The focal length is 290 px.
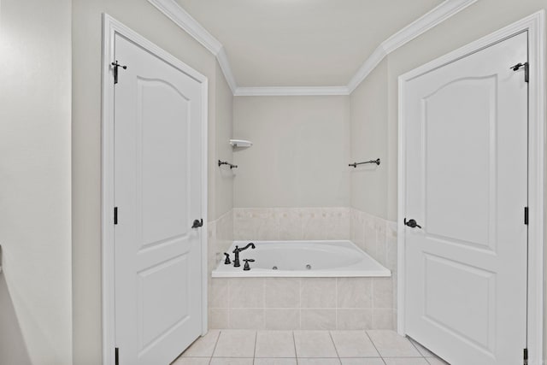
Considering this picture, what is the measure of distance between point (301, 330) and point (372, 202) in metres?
1.37

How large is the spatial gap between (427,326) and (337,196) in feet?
5.96

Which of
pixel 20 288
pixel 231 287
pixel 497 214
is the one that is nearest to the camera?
pixel 20 288

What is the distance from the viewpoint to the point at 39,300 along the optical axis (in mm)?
1251

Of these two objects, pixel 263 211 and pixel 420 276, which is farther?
pixel 263 211

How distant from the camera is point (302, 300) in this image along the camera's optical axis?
2373 millimetres

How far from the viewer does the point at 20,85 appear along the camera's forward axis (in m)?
1.20

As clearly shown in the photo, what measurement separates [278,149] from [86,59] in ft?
8.13

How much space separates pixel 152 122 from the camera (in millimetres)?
1769

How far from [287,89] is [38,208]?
291 centimetres

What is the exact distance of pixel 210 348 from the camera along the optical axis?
213 centimetres

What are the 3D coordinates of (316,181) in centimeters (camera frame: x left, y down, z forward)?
(-55, -1, 365)

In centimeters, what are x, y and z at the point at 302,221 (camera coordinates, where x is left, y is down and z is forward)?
(-37, 50, 362)

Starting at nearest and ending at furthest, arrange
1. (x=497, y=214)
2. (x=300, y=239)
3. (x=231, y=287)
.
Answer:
1. (x=497, y=214)
2. (x=231, y=287)
3. (x=300, y=239)

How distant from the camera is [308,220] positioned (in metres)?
3.62

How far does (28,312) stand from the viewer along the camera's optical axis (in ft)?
4.08

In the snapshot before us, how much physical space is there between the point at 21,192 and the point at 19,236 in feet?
0.63

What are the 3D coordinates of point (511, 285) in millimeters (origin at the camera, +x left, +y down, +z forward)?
(-1304, 562, 1562)

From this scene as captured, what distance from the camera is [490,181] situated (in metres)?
1.67

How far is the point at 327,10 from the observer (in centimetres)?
199

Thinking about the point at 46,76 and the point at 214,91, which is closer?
the point at 46,76

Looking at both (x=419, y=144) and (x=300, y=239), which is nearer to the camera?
(x=419, y=144)

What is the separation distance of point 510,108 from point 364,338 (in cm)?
187
